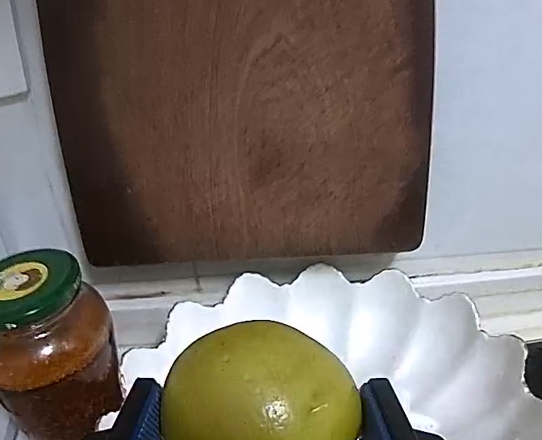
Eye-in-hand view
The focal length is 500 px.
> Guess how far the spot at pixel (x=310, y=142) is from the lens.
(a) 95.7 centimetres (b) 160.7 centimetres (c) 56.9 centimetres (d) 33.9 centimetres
d
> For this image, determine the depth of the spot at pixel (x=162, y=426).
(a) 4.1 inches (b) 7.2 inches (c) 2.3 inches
a
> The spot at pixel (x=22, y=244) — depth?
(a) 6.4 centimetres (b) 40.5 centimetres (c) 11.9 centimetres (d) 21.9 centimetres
b
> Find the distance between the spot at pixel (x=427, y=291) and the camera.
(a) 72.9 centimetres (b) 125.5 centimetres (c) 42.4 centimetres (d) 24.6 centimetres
c
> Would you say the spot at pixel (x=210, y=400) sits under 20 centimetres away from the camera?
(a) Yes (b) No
a
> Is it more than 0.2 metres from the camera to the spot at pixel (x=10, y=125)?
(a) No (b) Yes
b
